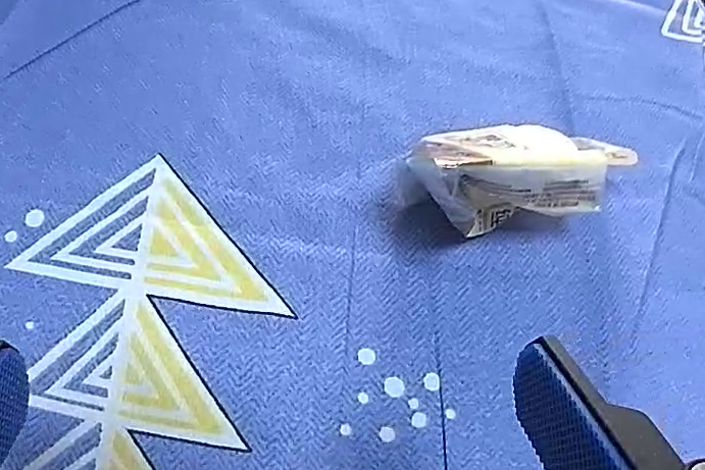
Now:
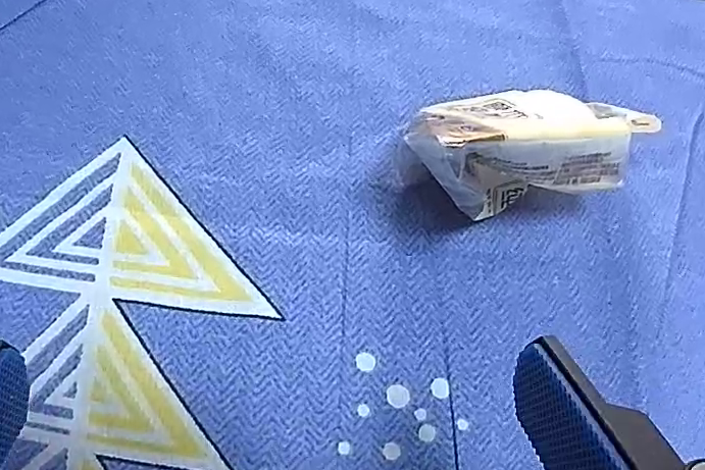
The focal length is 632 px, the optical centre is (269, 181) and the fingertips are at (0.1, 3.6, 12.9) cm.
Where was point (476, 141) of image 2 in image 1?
[467, 165]
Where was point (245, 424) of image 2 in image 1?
[259, 406]
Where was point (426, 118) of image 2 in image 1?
[426, 145]
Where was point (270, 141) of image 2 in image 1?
[288, 163]
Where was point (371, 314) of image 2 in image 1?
[373, 316]
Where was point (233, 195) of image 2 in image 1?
[254, 209]
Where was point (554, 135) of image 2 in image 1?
[536, 162]
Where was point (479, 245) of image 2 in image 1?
[470, 259]
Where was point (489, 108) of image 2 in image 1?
[482, 139]
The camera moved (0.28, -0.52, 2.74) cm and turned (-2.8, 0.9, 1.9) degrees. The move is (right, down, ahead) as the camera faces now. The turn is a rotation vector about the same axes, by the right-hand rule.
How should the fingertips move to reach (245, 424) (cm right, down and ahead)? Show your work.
Same point in image 1: (259, 406)
Lens distortion: small
Without the rotation = (259, 406) rotated by (2.8, -0.9, -1.9) degrees = (256, 372)
Shift in y = 372 - 424 = -52 px
Pixels from centre = 372 - 181 = 191 px
Depth = (focal length * move down - pixels from centre * move ahead) / shift = (632 * (-0.52) - 191 * 2.74) / (-52) = (-328.64 - 523.34) / (-52) = -851.98 / (-52) = 16.4 cm
Right of the camera: about -0.7 cm
Down from the camera: about 6.7 cm
From the fingertips = (right, down, depth) - fingertips = (-0.7, 6.7, 16.4) - (0.1, 3.6, 12.9) = (-0.8, 3.1, 3.5) cm
Between the fingers? no
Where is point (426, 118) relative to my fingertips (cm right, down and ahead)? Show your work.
Same point in image 1: (426, 145)
Lens distortion: small
Without the rotation = (426, 145) rotated by (2.8, -0.9, -1.9) degrees = (414, 109)
Shift in x = 414 - 426 = -12 px
Pixels from centre = 414 - 269 = 145 px
Depth = (focal length * move right - pixels from centre * move ahead) / shift = (632 * 0.28 - 145 * 2.74) / (-12) = (176.96 - 397.3) / (-12) = -220.34 / (-12) = 18.4 cm
Right of the camera: about 4.7 cm
Down from the camera: about -1.9 cm
From the fingertips = (right, down, depth) - fingertips = (4.7, -1.9, 18.4) - (0.1, 3.6, 12.9) = (4.6, -5.5, 5.5) cm
Between the fingers? no
